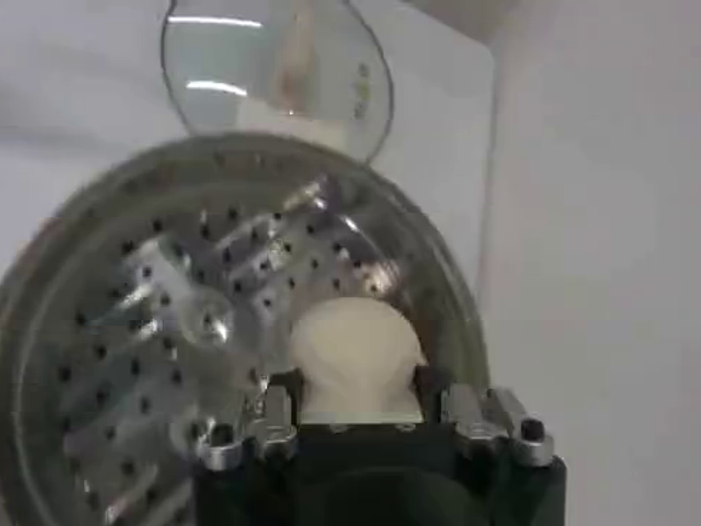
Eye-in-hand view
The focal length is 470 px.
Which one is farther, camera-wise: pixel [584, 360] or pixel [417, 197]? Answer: pixel [417, 197]
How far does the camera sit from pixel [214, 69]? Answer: 0.534 metres
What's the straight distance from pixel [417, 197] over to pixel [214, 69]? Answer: 0.290 metres
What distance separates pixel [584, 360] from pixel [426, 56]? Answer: 0.457 metres
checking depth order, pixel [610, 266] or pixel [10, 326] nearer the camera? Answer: pixel [10, 326]
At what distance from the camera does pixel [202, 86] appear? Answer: 0.523 metres
